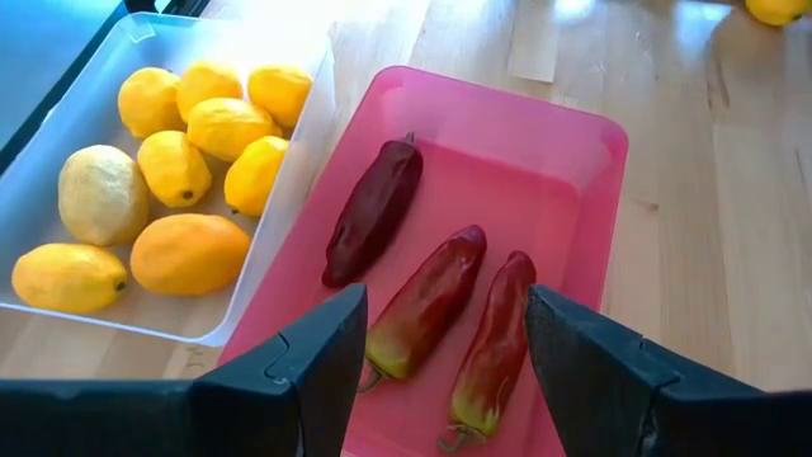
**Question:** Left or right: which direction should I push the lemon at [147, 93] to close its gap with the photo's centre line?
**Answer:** right

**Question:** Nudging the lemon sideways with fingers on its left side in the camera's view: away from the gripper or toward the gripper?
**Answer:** toward the gripper

